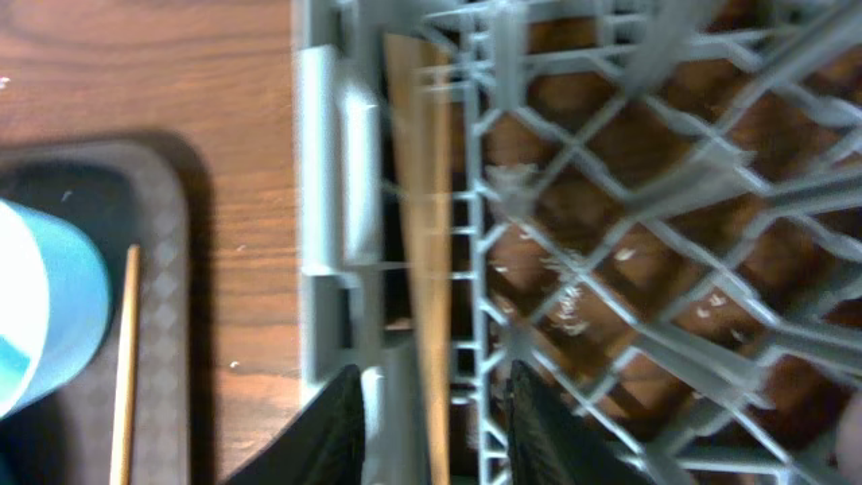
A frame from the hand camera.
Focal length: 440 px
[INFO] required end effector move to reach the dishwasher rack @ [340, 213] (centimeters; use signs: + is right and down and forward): -2.5, -2.5, 4.7
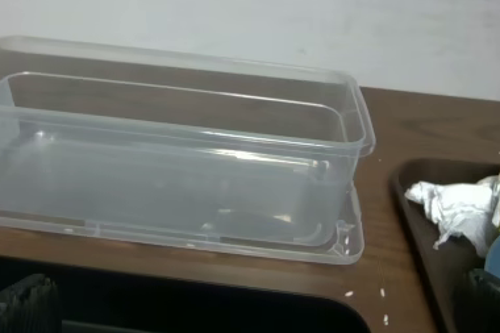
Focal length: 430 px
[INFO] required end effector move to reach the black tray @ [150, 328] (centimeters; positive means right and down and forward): -6.3, 14.4, 11.4
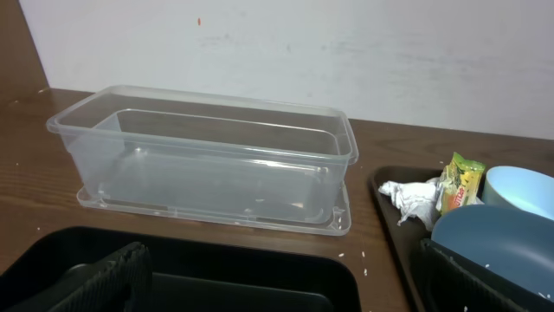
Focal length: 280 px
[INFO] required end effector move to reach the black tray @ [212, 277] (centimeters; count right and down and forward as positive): -6.1, 14.3, 11.3
